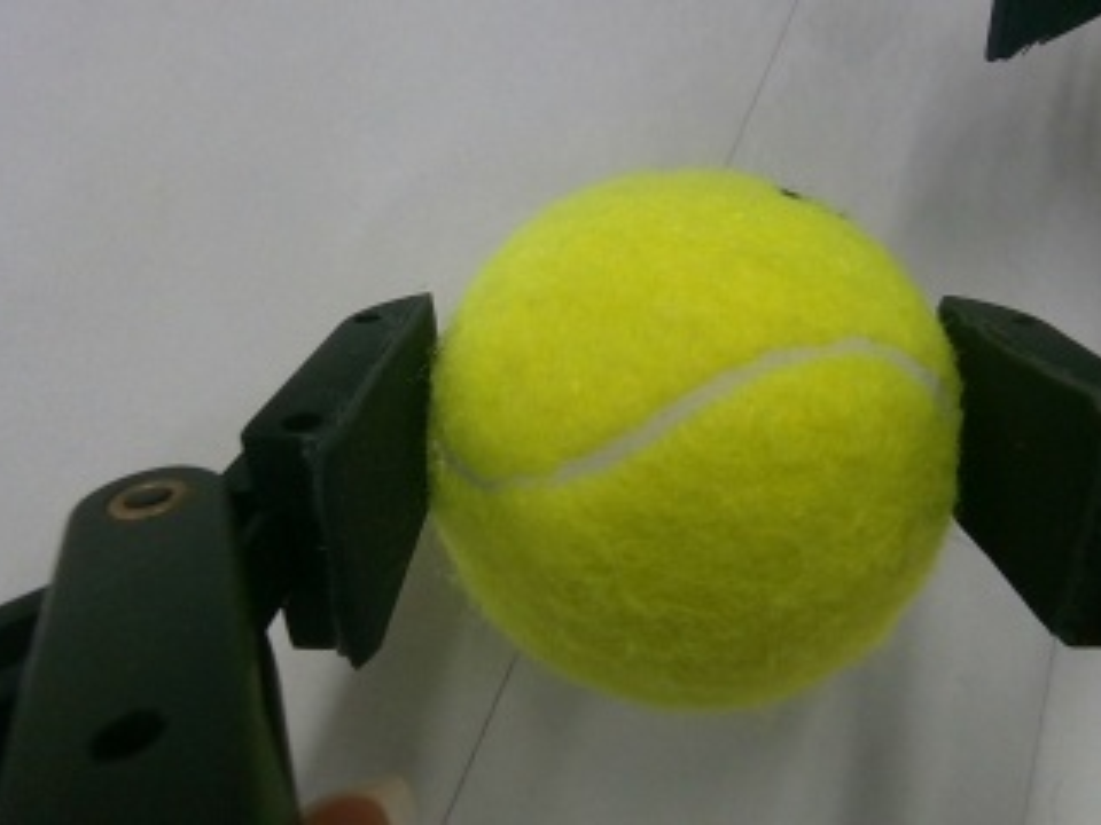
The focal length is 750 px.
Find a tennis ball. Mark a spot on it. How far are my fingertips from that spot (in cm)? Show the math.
Where the fingertips would meet: at (669, 380), depth: about 10.8 cm
Tennis ball: at (693, 424), depth: about 6.0 cm
Ahead = object depth - fingertip depth = 6.0 - 10.8 = -4.8 cm
Right of the fingertips: about 0.0 cm
Down from the fingertips: about 0.6 cm
Distance = sqrt(ahead^2 + right^2 + down^2) = sqrt((-4.8)^2 + 0.0^2 + 0.6^2) = 4.8 cm
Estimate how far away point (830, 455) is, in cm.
6.2
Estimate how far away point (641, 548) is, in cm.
6.2
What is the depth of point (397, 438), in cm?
8.3
